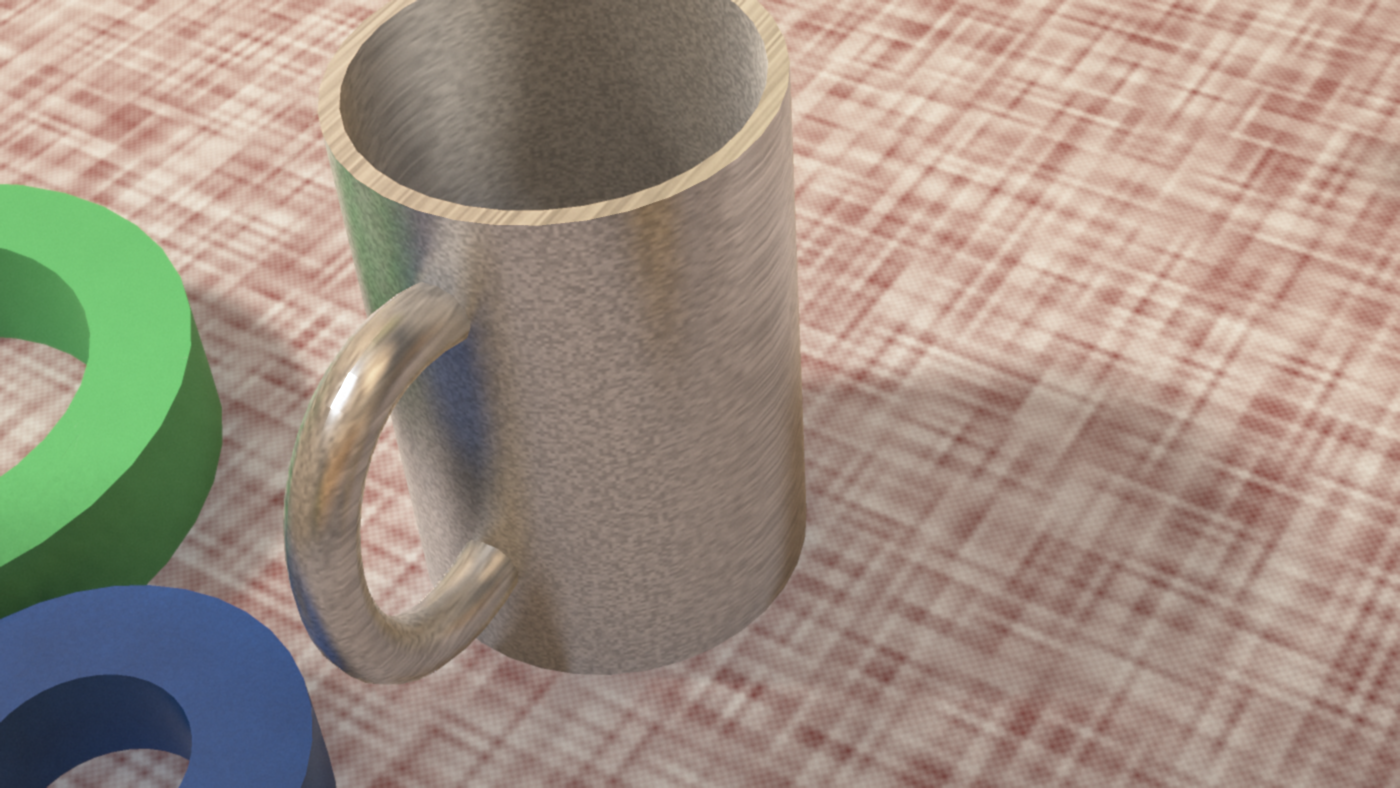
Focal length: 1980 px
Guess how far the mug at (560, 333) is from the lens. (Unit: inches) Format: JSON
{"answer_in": 10.4}
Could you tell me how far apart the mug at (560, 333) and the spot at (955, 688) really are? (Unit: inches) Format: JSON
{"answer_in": 3.6}
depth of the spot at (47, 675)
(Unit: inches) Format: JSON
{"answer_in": 11.7}
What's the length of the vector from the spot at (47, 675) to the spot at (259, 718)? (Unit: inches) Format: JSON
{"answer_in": 1.4}
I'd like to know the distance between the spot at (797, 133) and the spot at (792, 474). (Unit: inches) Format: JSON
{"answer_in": 4.8}
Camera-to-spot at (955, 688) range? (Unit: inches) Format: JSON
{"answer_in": 12.2}
